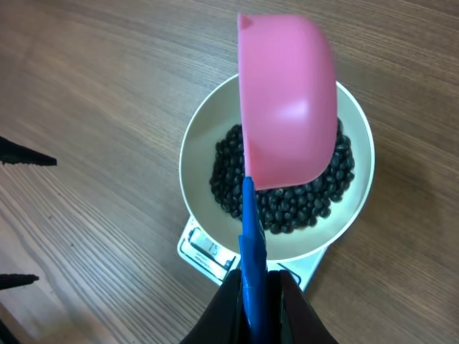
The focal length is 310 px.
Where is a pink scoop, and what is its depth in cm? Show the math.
Position in the image: (287, 70)
Edges: (241, 102), (336, 97)
Size in pixels = √((336 − 241)² + (102 − 97)²) = 95 px
Actual size ≈ 4.1 cm
Distance from the camera = focal length × actual size / size in pixels = 310 × 4.1 / 95 = 13.4 cm
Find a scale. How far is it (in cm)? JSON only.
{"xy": [210, 258], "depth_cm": 35.3}
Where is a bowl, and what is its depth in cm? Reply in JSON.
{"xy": [217, 116], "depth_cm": 30.3}
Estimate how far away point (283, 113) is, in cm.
12.9
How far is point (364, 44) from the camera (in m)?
0.35
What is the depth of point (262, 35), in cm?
13.4
